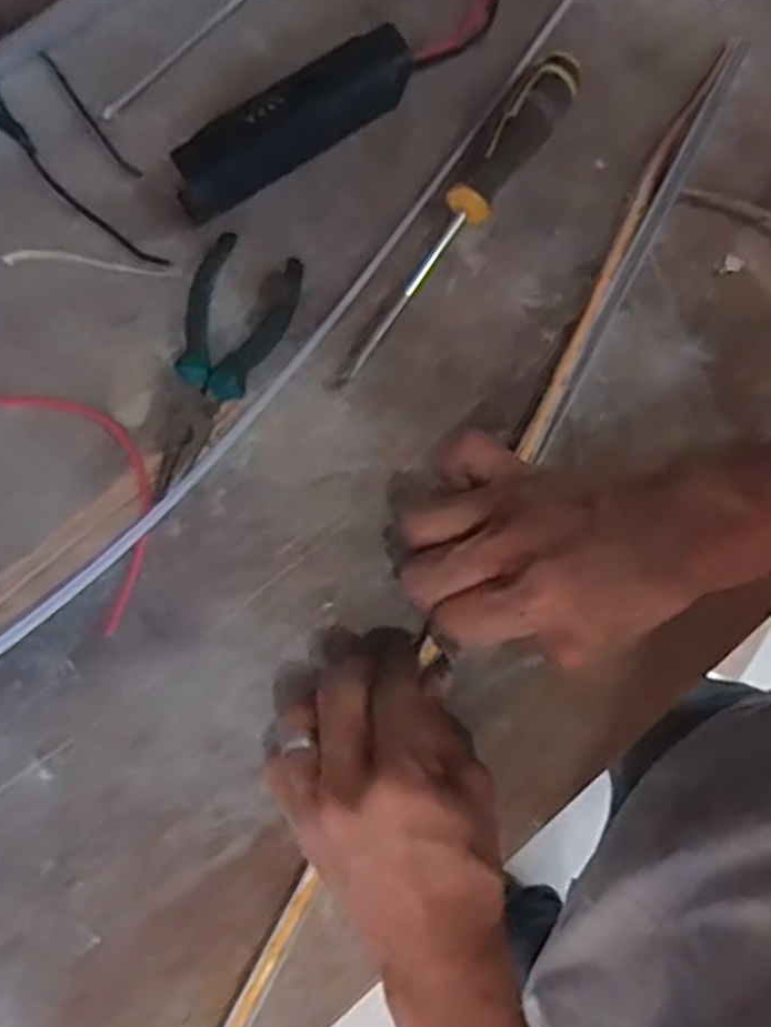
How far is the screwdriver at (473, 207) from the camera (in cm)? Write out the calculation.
Edge pixels: (573, 55), (337, 385)
Actual size parallel to the image plane ~ 22.0 cm
Apparent size = sqrt((573 - 337)**2 + (385 - 55)**2) = 406 px
Focal length ~ 850 px
Distance from the camera = focal length * actual size / apparent size = 850 * 22.0 / 406 = 46.1 cm
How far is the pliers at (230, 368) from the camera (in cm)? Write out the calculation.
Edge pixels: (298, 259), (157, 500)
Actual size parallel to the image plane ~ 14.9 cm
Apparent size = sqrt((298 - 157)**2 + (500 - 259)**2) = 279 px
Distance from the camera = focal length * actual size / apparent size = 850 * 14.9 / 279 = 45.4 cm
